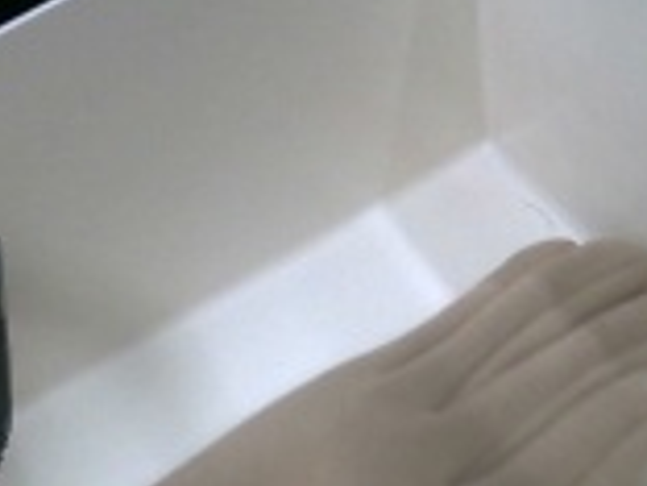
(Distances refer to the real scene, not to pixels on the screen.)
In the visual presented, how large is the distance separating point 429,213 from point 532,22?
0.281 ft

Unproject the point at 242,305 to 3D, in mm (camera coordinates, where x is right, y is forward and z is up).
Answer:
(-30, 329, -23)

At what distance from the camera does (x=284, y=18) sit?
0.876ft

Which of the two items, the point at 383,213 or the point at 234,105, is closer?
the point at 234,105

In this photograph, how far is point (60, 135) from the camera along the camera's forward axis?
0.833 feet

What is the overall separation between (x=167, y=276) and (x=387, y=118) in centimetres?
9.4

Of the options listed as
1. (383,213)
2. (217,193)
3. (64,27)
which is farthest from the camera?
(383,213)

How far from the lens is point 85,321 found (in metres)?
0.306

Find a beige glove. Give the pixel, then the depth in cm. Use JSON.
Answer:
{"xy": [458, 400], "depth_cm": 26.0}

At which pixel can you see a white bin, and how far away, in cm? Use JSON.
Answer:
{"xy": [209, 110], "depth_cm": 27.5}

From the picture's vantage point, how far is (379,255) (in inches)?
13.07

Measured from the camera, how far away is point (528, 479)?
249mm

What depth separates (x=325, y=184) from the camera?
0.324 m

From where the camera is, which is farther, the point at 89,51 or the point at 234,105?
the point at 234,105

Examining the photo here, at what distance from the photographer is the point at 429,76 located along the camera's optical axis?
0.314 m

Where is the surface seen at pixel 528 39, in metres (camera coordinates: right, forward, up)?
(0.063, 0.286, 0.063)

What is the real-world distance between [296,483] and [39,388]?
11.1cm

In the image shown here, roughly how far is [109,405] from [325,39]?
0.145m

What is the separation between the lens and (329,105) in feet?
0.984
